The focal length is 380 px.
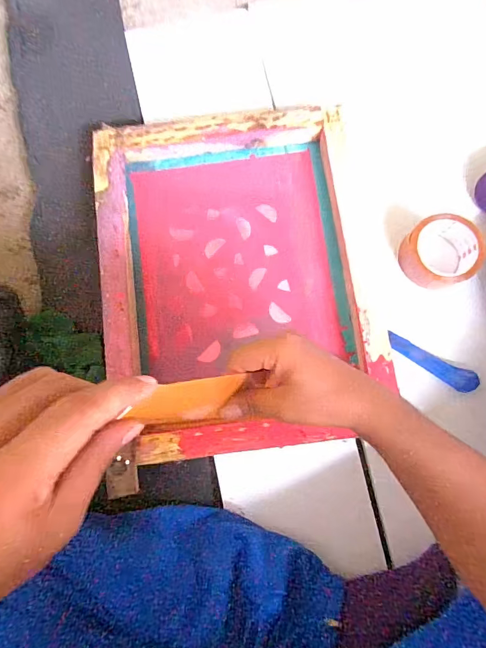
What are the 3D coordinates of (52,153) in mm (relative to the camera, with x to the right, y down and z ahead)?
(-313, -281, 622)

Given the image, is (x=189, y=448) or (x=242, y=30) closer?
(x=189, y=448)

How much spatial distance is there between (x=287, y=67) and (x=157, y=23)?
0.229 meters

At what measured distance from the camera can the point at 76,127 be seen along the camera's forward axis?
642 millimetres

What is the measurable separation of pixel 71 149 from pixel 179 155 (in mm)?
210

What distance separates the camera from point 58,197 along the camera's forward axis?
62.9cm

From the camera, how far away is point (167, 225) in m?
0.570

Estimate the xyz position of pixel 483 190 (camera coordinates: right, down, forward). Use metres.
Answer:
(0.345, -0.193, 0.540)

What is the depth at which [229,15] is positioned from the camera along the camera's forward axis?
0.609m

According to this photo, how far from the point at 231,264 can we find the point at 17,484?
17.08 inches

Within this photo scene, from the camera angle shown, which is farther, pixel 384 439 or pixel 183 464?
pixel 183 464

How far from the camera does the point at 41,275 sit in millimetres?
590

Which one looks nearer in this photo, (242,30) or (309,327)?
(309,327)

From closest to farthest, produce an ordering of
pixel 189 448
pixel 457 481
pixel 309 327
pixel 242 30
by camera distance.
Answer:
pixel 457 481, pixel 189 448, pixel 309 327, pixel 242 30

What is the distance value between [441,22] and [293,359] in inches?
25.83

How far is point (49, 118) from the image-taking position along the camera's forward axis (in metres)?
0.611

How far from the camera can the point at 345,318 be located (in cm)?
53.4

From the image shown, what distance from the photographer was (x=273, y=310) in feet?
1.810

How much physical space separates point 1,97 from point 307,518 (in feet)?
2.652

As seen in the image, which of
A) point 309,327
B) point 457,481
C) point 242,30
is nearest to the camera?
point 457,481

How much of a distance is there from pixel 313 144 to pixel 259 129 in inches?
3.34

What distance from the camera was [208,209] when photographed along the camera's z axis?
57.4cm

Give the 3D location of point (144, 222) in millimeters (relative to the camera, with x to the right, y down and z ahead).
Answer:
(-149, -153, 571)
